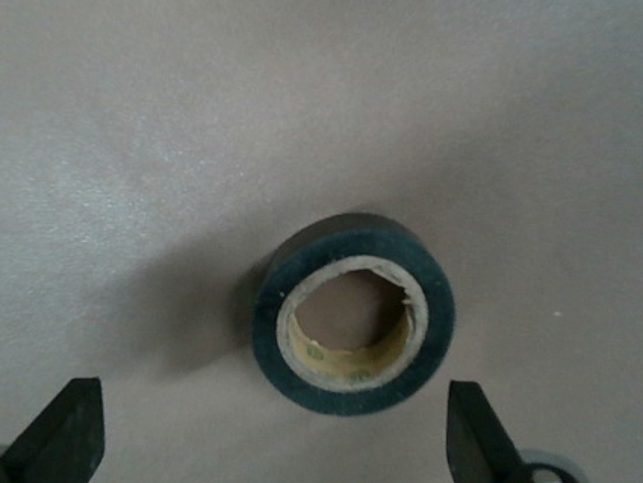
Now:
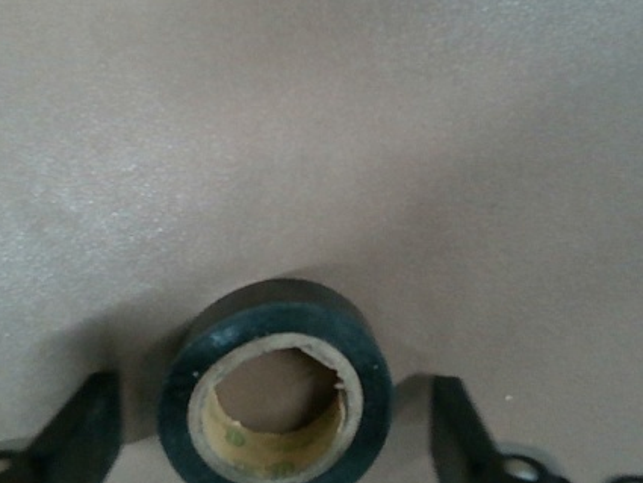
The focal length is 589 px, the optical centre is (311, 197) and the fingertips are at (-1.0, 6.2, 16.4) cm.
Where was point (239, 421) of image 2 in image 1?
[317, 340]
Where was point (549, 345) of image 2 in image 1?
[594, 266]
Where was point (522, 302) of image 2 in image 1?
[568, 226]
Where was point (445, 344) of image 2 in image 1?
[498, 266]
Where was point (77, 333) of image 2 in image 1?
[175, 267]
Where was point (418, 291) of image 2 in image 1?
[472, 219]
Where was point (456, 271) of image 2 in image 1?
[506, 201]
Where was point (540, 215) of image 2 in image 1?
[582, 147]
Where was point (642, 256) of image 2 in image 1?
out of view
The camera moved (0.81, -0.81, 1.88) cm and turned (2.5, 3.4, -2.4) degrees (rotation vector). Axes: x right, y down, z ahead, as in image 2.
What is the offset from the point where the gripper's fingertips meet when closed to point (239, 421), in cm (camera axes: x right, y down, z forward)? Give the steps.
In image 1: (317, 340)
Lens distortion: small
With the camera's turn undone = (317, 340) rotated by (-2.5, -3.4, 2.4) degrees = (275, 367)
Disparity in y = 367 - 421 = -54 px
Pixels from centre = 367 - 197 = 170 px
Depth = (focal length * move down - pixels from centre * move ahead) / disparity = (589 * (-0.81) - 170 * 1.88) / (-54) = (-477.09 - 319.6) / (-54) = -796.69 / (-54) = 14.8 cm
Right of the camera = (x - centre x) * depth / focal length = (239 - 311) * 14.8 / 589 = -1.8 cm
Down from the camera = (y - centre y) * depth / focal length = (421 - 197) * 14.8 / 589 = 5.6 cm
From the fingertips = (right, down, depth) - fingertips = (-1.8, 5.6, 14.8) - (-1.0, 6.2, 16.4) = (-0.8, -0.6, -1.6) cm
Between the fingers? yes
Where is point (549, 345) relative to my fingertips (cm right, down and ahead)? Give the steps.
In image 1: (594, 266)
Lens distortion: small
With the camera's turn undone = (594, 266) rotated by (-2.5, -3.4, 2.4) degrees = (550, 301)
Disparity in y = 301 - 345 = -44 px
Pixels from centre = 301 - 197 = 104 px
Depth = (focal length * move down - pixels from centre * move ahead) / disparity = (589 * (-0.81) - 104 * 1.88) / (-44) = (-477.09 - 195.52) / (-44) = -672.61 / (-44) = 15.3 cm
Right of the camera = (x - centre x) * depth / focal length = (549 - 311) * 15.3 / 589 = 6.2 cm
Down from the camera = (y - centre y) * depth / focal length = (345 - 197) * 15.3 / 589 = 3.8 cm
From the fingertips = (right, down, depth) - fingertips = (6.2, 3.8, 15.3) - (-1.0, 6.2, 16.4) = (7.2, -2.4, -1.1) cm
Between the fingers? no
